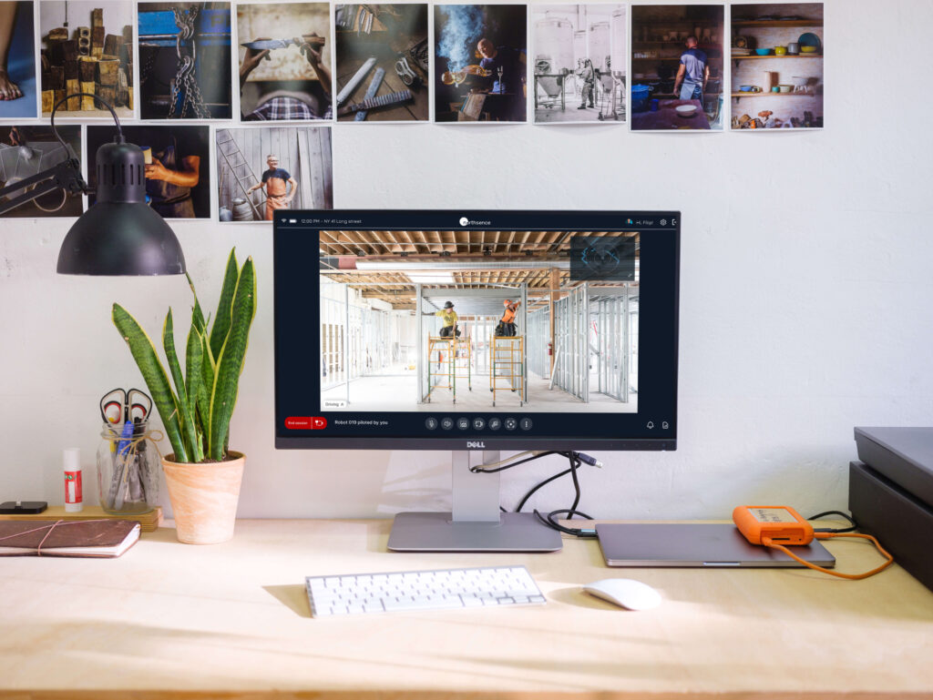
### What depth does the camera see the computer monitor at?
1.26 m.

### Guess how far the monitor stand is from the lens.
1.34 m.

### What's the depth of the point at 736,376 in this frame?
1.41 m.

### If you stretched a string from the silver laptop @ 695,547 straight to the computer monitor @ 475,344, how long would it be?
0.39 m.

